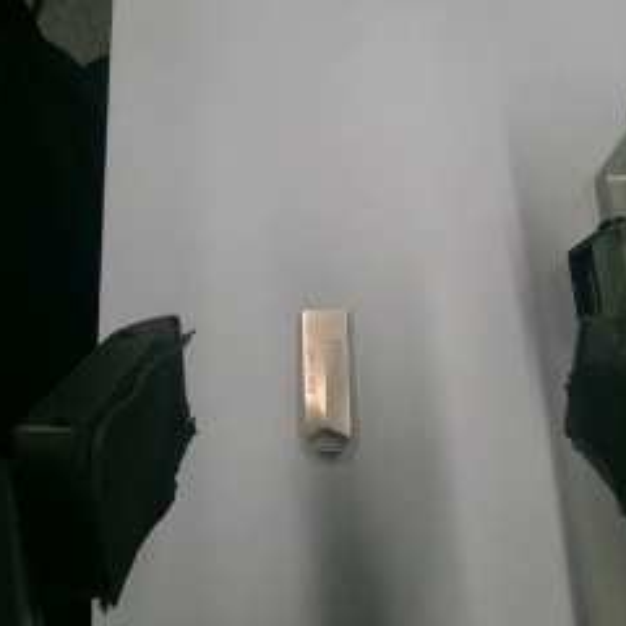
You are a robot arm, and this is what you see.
The breadth of the small silver metal USB stick at (327, 382) is about 0.012 m.
A ruler laid along the small silver metal USB stick at (327, 382) would read about 0.037 m.
